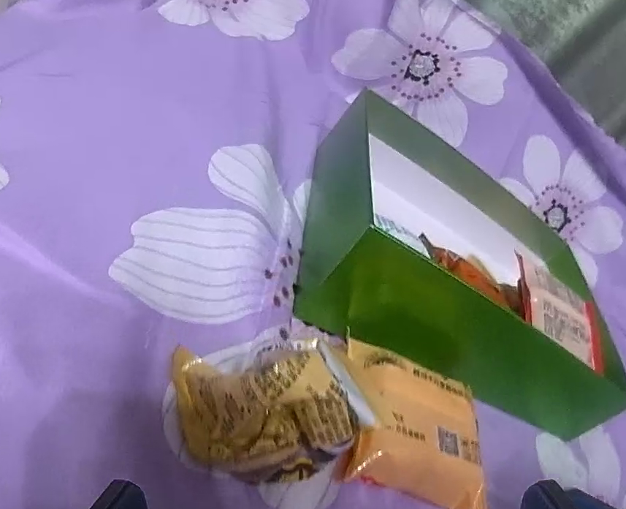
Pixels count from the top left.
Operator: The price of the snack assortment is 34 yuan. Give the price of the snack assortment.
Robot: 34 yuan
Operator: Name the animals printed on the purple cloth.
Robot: No animals; it has flowers printed on it.
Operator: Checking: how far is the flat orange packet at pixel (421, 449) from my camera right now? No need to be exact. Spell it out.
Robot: Seven inches
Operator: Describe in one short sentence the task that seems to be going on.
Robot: Small packets seem to be being put into or taken out of a box.
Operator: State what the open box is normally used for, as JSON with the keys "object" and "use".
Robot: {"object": "open box", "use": "holding and storing items"}
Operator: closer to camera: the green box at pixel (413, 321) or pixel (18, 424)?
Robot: Pixel (18, 424)
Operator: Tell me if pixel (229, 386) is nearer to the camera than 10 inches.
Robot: Yep
